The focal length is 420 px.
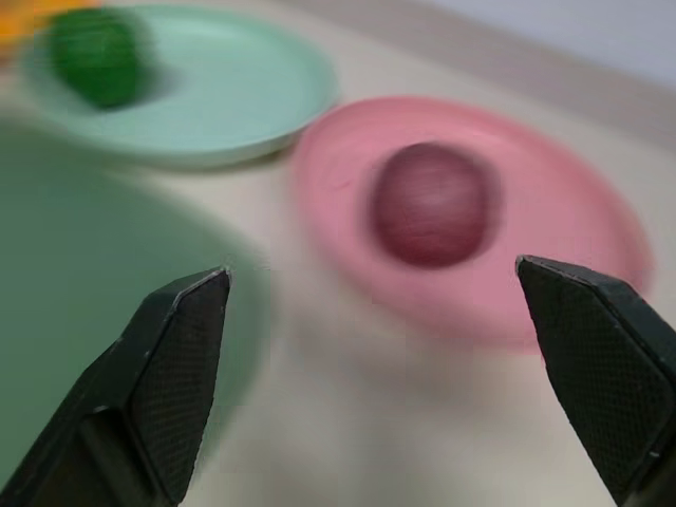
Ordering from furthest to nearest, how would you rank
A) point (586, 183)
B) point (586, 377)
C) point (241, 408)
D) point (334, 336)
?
point (586, 183)
point (334, 336)
point (241, 408)
point (586, 377)

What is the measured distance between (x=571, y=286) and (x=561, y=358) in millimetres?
16

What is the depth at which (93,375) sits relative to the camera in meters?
0.061

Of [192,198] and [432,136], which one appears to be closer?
[192,198]

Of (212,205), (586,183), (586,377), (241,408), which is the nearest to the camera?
(586,377)

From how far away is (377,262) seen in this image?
0.205m

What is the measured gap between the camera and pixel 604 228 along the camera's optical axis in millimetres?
244

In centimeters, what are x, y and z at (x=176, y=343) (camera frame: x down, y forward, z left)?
(1.5, 7.0, 2.6)

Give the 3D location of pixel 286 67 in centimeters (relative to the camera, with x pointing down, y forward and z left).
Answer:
(-14.2, 31.7, 3.5)

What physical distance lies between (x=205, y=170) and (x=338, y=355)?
13.2 cm

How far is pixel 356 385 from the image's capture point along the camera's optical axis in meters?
0.169

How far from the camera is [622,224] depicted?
0.243m

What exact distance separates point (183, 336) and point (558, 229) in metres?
0.242

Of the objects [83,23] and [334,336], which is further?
[83,23]

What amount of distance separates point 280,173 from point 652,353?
21.2cm

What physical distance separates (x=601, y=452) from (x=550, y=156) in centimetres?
25.2

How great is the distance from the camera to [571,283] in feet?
0.259

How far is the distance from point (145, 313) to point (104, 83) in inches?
8.72

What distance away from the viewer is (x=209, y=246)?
20.1 centimetres

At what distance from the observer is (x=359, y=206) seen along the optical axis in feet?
0.755

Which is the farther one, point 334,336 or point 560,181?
point 560,181

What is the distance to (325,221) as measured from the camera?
0.215 metres

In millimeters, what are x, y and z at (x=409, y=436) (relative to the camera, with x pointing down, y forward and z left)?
(69, 156, -29)
